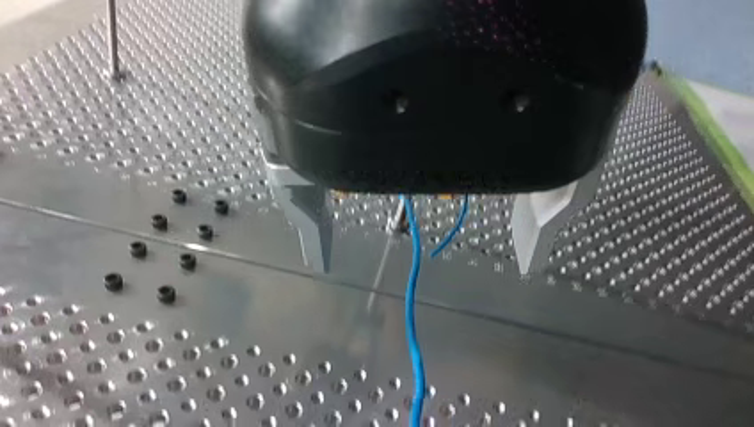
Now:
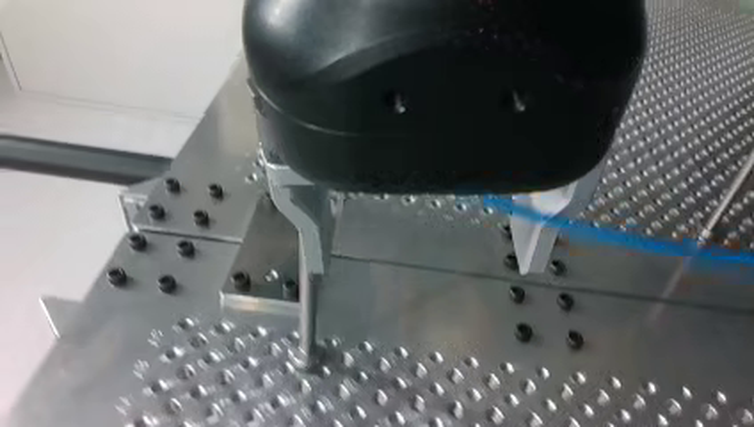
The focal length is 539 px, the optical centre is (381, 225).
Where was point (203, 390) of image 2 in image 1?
out of view
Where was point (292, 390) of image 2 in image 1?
out of view
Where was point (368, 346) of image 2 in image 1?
out of view
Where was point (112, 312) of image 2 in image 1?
out of view
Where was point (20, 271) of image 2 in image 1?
out of view
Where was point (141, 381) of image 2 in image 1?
out of view
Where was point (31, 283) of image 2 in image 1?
out of view
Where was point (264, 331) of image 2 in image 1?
out of view
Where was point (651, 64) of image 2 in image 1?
hidden
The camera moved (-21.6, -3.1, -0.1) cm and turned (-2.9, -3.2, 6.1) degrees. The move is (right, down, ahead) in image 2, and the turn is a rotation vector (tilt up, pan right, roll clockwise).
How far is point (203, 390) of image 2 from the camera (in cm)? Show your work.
In image 1: out of view, so can't triangulate
Depth: about 27.7 cm
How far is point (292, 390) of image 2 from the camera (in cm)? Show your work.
In image 1: out of view, so can't triangulate
Depth: about 28.2 cm
